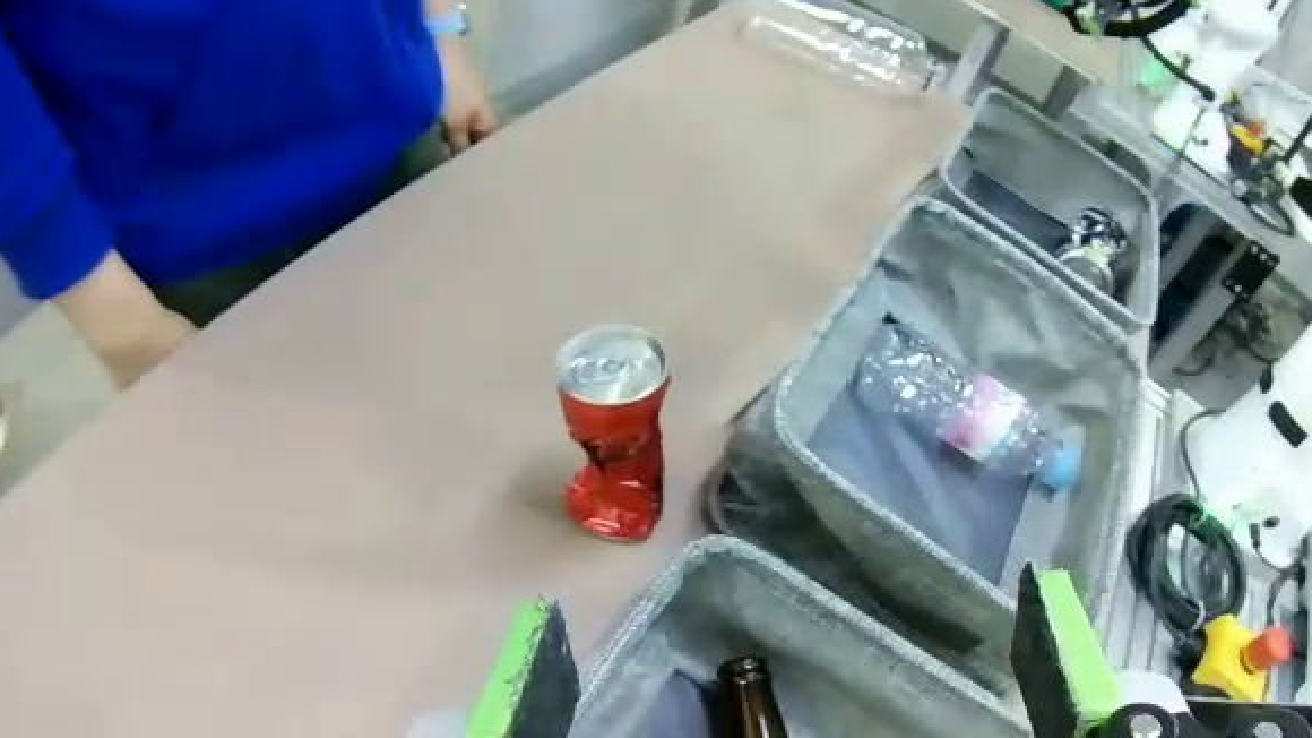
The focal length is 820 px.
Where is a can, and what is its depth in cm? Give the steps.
Location: (609, 365)
Edge pixels: (571, 433), (659, 433)
Size in pixels = 659 - 571 = 88 px
Real size ≈ 4.2 cm
Depth = focal length * real size / size in pixels = 820 * 4.2 / 88 = 39.1 cm
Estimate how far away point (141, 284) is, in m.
0.49
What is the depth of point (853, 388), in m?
0.56
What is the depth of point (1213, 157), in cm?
148.1
